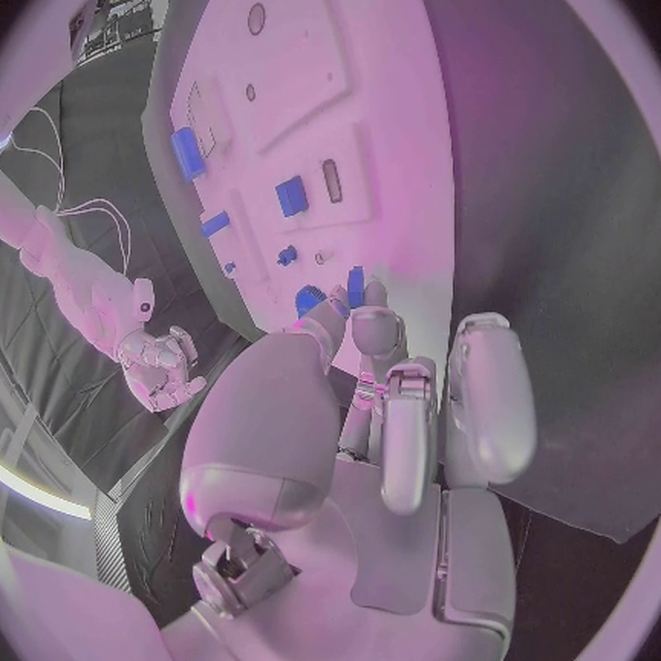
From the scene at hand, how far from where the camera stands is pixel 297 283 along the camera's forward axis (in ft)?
0.813

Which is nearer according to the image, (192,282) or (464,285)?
(464,285)

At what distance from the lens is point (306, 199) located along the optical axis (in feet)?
0.509

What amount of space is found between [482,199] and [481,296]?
0.168 feet

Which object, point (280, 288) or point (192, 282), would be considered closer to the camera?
point (280, 288)

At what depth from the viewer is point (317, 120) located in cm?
11.7

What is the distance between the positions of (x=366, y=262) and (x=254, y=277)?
190 millimetres

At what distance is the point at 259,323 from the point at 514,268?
42.5 centimetres

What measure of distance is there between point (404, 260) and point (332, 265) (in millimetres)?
72

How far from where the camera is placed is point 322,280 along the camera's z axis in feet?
0.699

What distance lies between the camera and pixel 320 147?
0.400ft

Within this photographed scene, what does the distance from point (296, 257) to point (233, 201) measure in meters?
0.106

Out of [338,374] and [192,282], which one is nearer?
[338,374]

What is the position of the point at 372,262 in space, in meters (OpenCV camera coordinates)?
(0.033, -0.043, 0.158)

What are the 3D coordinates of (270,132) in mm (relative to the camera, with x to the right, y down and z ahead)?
(-49, -129, 137)

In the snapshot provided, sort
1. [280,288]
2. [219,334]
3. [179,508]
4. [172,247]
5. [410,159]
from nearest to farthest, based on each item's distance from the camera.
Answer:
1. [410,159]
2. [280,288]
3. [179,508]
4. [172,247]
5. [219,334]

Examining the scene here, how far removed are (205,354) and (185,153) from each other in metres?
1.197

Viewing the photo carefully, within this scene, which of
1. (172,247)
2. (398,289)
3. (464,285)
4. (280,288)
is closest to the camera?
(464,285)

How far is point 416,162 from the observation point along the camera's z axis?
0.321 feet

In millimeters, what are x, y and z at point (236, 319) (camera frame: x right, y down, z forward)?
(-269, -28, 560)

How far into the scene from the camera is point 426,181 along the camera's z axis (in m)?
0.100

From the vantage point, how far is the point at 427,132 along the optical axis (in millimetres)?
85

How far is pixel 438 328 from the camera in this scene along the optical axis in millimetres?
148
